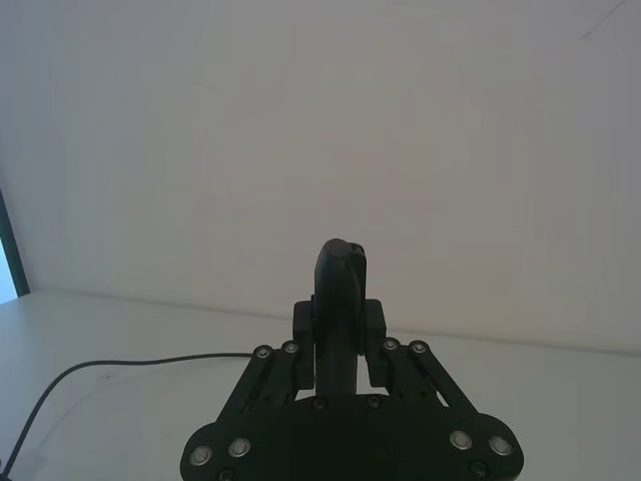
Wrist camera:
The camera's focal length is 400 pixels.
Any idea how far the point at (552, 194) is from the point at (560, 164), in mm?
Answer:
33 millimeters
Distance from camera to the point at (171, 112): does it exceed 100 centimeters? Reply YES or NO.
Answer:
NO
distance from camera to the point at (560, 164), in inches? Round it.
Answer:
16 inches
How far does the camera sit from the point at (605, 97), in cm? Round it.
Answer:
38 centimeters
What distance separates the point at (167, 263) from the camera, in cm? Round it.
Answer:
61 centimeters
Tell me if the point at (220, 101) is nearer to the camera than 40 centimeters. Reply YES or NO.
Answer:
NO
